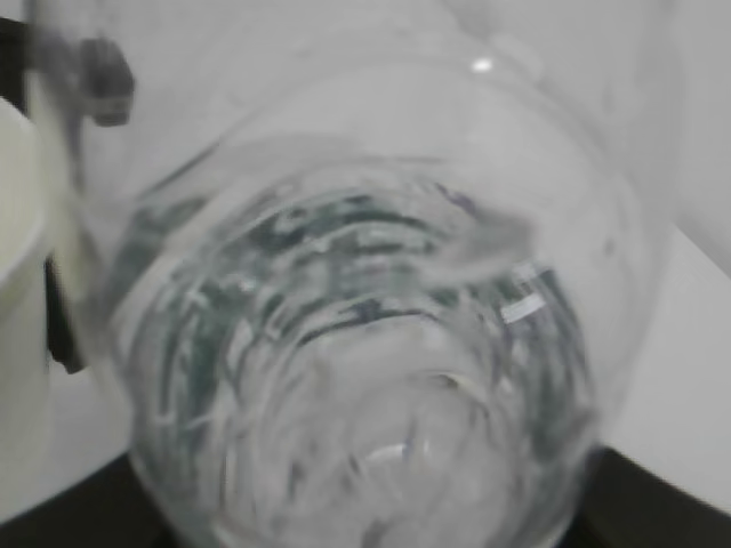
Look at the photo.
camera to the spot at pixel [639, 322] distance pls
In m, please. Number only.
0.366
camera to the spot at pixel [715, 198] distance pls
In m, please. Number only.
0.414
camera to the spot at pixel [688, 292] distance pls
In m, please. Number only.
0.404
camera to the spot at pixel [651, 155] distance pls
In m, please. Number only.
0.430
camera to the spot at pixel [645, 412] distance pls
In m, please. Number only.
0.324
